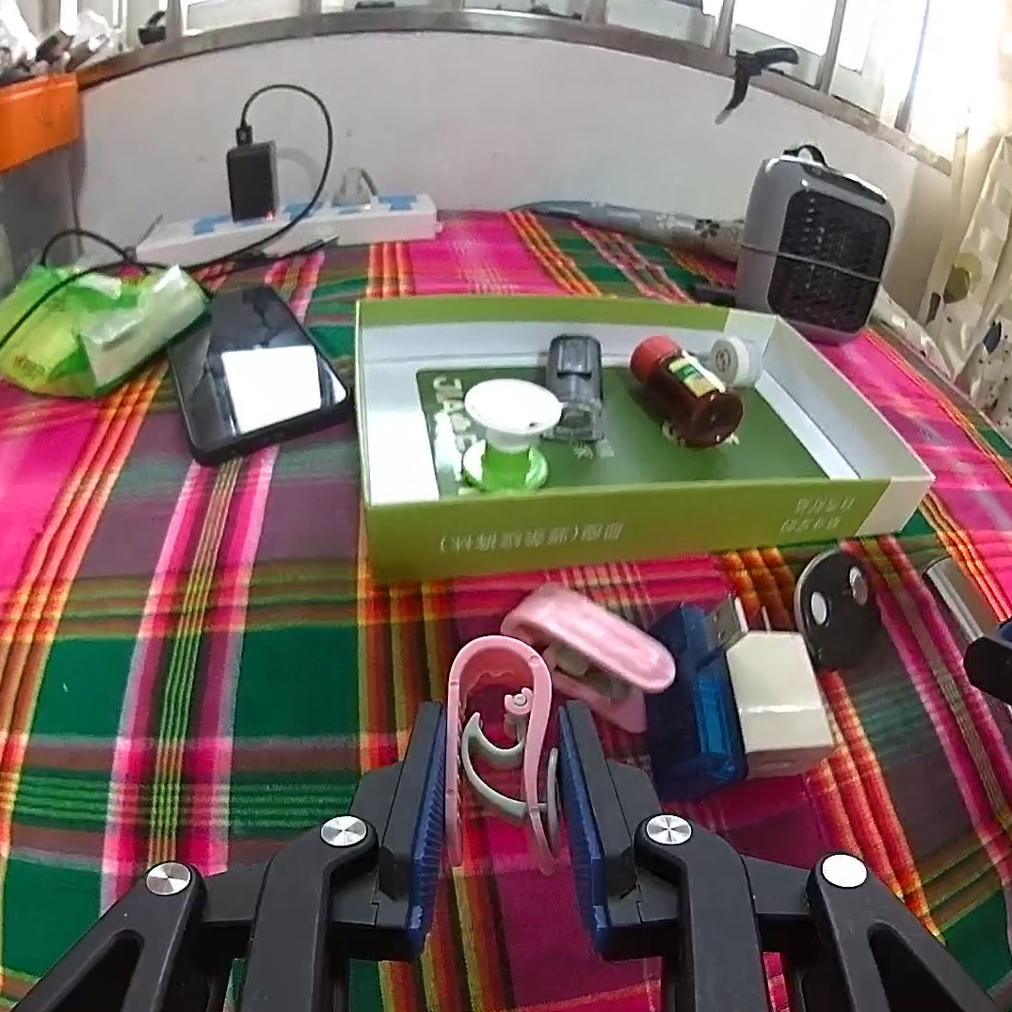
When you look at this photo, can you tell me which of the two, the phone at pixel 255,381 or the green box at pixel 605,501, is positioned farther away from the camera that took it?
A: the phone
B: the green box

A

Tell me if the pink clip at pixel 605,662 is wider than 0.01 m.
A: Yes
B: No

A

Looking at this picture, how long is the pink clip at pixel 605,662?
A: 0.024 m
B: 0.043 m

B

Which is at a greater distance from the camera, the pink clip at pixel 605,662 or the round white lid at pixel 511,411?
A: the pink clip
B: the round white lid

B

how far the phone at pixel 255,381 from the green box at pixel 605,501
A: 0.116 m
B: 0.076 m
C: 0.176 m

C

